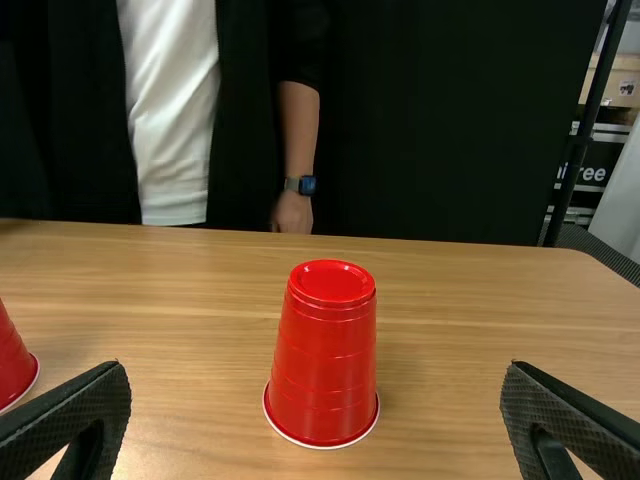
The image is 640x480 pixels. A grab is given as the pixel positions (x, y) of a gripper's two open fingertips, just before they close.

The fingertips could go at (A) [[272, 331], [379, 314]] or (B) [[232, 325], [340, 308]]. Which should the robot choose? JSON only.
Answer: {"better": "A", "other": "finger_hits_object"}

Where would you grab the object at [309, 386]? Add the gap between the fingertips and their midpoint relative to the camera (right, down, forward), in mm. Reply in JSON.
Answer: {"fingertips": [[266, 316], [390, 328]], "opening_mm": 89, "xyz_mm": [10, 58, 278]}

